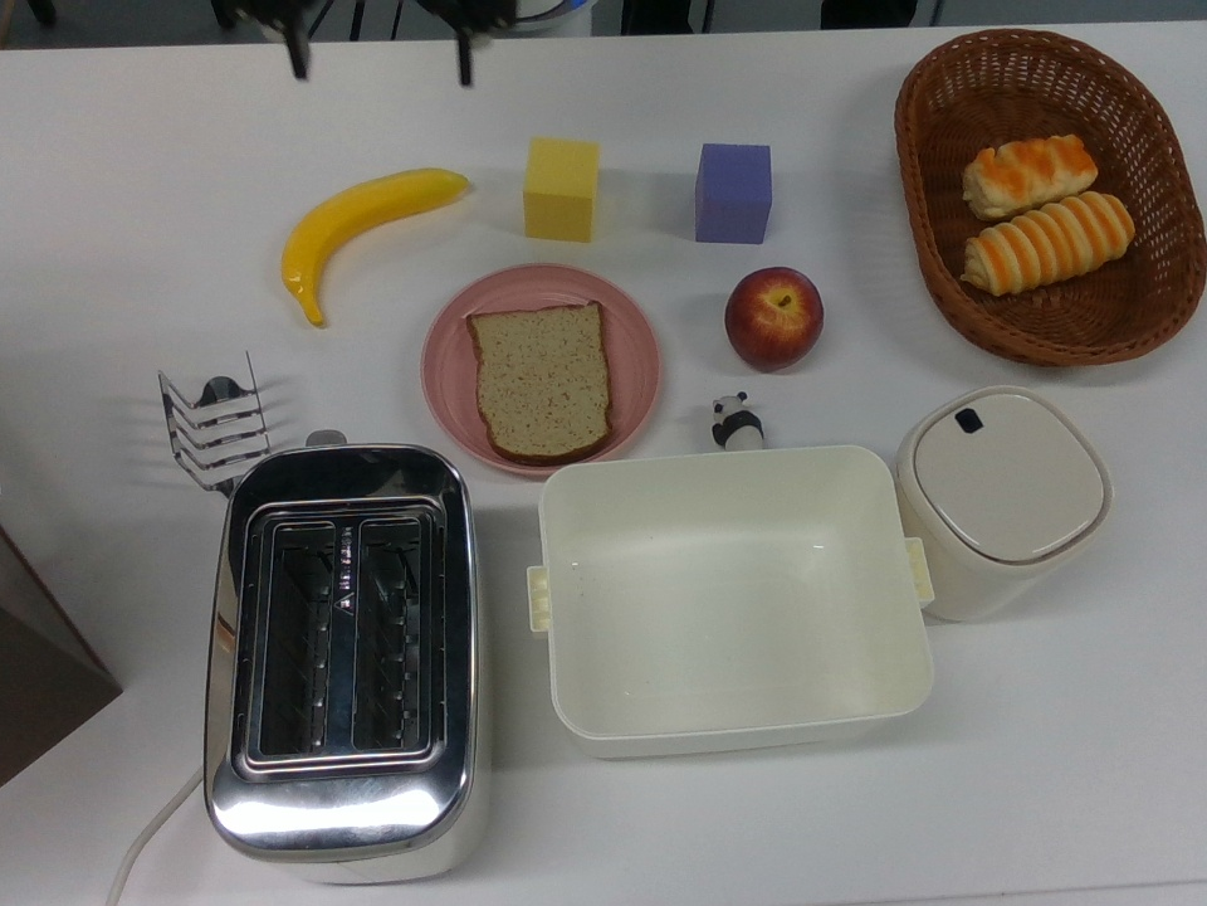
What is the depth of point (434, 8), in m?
0.58
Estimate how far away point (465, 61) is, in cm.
62.8
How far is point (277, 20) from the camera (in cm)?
59.7
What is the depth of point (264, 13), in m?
0.59
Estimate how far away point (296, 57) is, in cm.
62.2
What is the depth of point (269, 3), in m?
0.59
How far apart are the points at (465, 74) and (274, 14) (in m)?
0.11
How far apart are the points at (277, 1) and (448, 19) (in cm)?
8.9
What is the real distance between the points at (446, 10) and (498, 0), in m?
0.03
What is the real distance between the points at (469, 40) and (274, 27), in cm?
10.5
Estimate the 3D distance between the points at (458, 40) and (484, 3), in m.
0.03
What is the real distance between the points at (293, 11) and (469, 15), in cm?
9.3
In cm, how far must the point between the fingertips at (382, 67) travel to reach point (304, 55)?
4.4
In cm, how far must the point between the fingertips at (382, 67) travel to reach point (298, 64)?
4.7
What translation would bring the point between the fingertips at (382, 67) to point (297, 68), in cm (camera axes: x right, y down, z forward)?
-4.6, 0.5, -1.3
